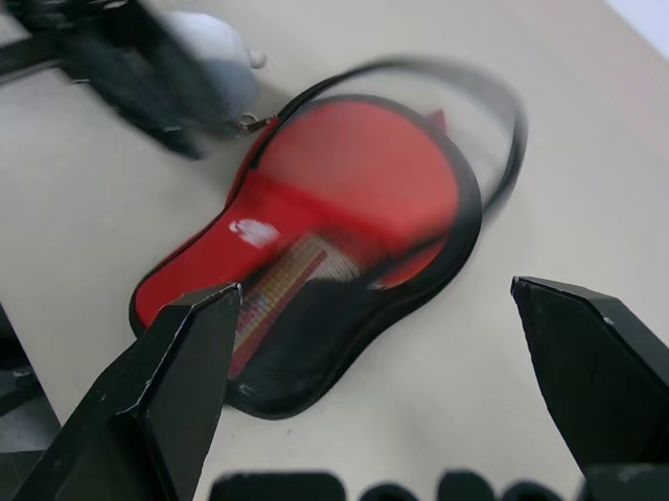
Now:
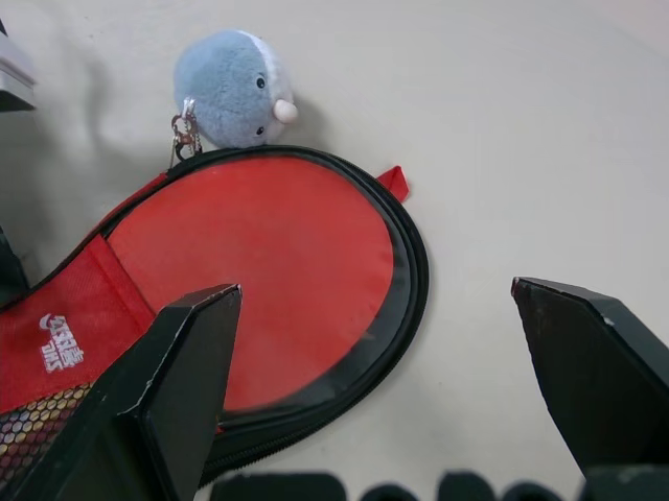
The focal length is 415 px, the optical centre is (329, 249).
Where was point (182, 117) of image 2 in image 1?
moved
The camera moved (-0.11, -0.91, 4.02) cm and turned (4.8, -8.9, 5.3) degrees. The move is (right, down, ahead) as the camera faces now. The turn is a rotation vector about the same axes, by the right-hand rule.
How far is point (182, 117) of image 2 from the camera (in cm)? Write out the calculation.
Same point in image 1: it moved, so can't triangulate
Depth by eye ≈ 25.0 cm
